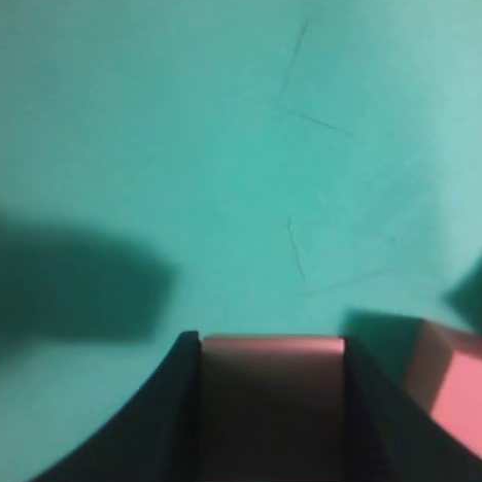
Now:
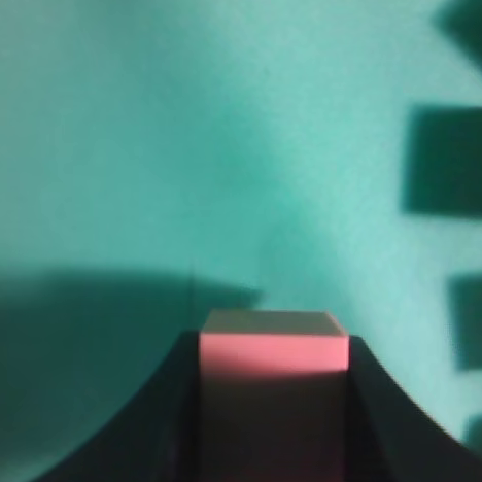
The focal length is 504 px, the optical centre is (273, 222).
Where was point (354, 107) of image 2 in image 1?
out of view
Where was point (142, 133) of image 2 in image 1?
out of view
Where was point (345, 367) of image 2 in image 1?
on the gripper
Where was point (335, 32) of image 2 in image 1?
out of view
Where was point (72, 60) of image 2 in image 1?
out of view
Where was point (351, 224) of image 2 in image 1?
[455, 26]
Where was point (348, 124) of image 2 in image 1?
out of view
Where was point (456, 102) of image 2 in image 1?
out of view
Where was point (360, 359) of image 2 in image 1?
on the gripper
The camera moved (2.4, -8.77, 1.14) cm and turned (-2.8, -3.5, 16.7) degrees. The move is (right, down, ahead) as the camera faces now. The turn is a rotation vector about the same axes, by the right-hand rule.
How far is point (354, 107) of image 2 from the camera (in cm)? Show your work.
Match in image 1: out of view, so can't triangulate
Estimated depth ≈ 14.0 cm
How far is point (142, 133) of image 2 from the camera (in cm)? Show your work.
Match in image 1: out of view, so can't triangulate
Estimated depth ≈ 14.2 cm
